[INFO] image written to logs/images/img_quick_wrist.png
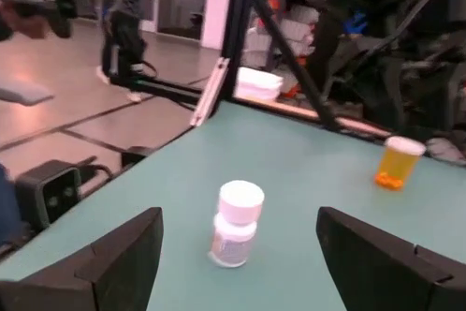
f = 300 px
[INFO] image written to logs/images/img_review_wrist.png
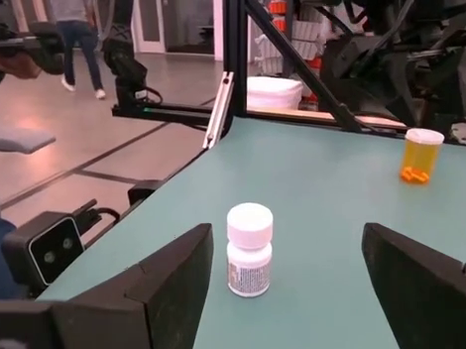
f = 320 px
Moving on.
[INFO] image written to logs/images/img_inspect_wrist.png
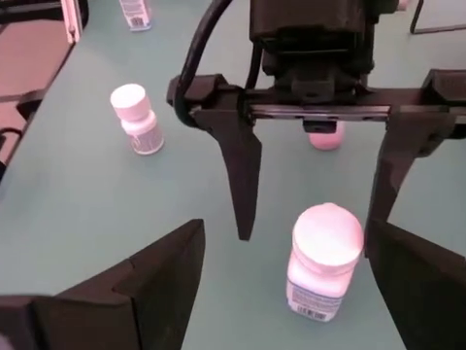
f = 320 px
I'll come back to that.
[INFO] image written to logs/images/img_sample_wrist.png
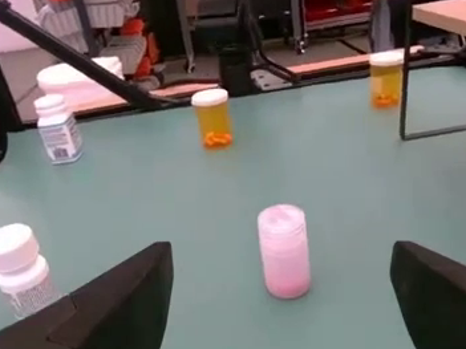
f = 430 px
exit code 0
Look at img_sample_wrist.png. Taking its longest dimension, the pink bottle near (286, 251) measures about 68 millimetres.
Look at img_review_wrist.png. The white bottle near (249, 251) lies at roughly 234 millimetres from the camera.
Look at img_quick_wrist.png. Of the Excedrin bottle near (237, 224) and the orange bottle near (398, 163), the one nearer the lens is the Excedrin bottle.
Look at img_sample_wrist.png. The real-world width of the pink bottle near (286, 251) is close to 32 millimetres.
